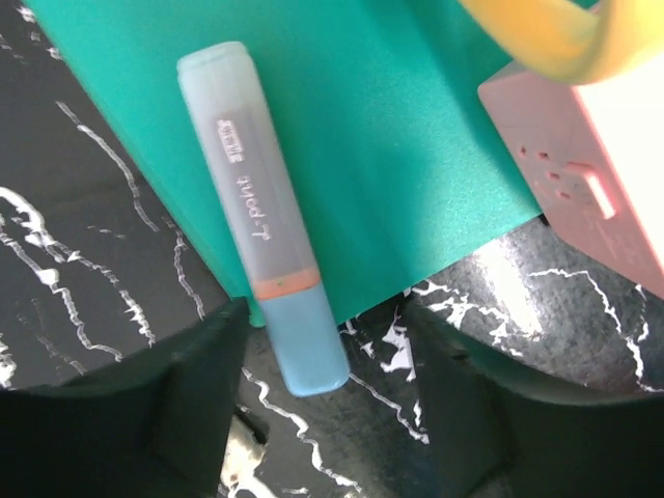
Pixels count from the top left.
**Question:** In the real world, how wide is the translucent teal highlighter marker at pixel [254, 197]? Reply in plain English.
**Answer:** The width across the translucent teal highlighter marker at pixel [254, 197] works out to 0.9 inches.

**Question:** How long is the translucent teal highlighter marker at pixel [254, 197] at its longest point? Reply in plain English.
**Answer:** Measured end to end, the translucent teal highlighter marker at pixel [254, 197] is approximately 4.6 inches.

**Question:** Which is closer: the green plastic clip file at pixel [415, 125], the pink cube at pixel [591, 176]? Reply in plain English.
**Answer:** When the green plastic clip file at pixel [415, 125] and the pink cube at pixel [591, 176] are compared by distance to the camera, the closer is the pink cube.

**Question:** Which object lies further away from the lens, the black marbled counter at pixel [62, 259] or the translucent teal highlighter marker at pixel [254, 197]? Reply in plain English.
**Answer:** Checking the black marbled counter at pixel [62, 259] against the translucent teal highlighter marker at pixel [254, 197], the farther from the camera turns out to be the black marbled counter.

